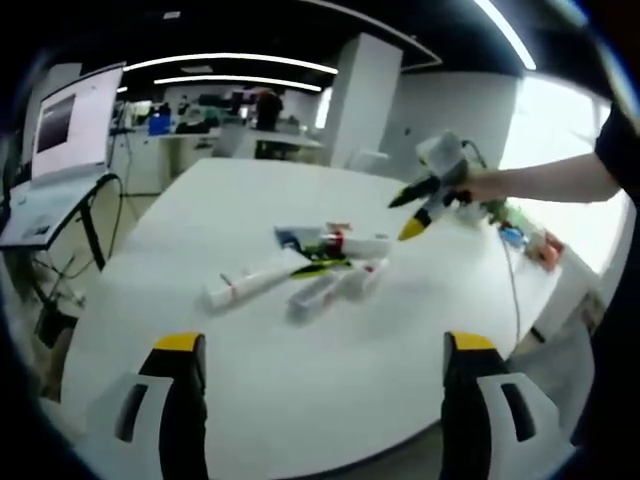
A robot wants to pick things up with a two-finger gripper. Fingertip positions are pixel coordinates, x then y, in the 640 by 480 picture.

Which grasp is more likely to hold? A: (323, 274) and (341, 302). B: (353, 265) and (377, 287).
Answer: A

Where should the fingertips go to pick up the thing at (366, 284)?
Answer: [[306, 282], [345, 299]]

